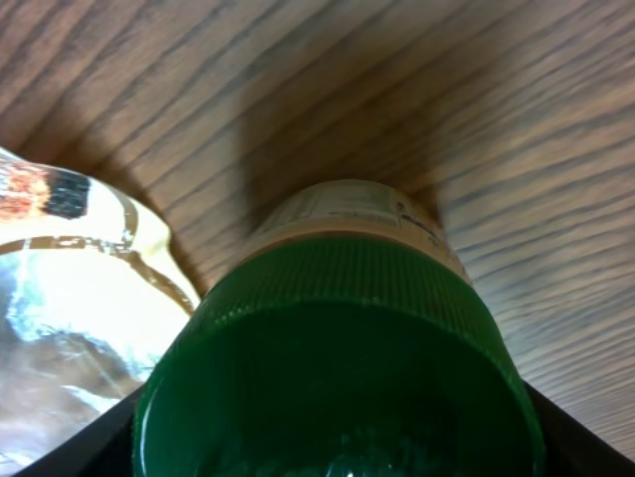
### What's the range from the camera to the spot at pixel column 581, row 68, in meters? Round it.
Roughly 0.11 m.

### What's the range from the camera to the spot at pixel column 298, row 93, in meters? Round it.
Roughly 0.13 m.

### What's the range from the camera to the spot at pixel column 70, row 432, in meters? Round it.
Roughly 0.16 m.

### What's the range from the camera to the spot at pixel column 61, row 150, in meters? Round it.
Roughly 0.14 m.

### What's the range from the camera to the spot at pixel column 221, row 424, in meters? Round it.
Roughly 0.07 m.

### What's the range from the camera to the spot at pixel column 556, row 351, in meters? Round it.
Roughly 0.16 m.

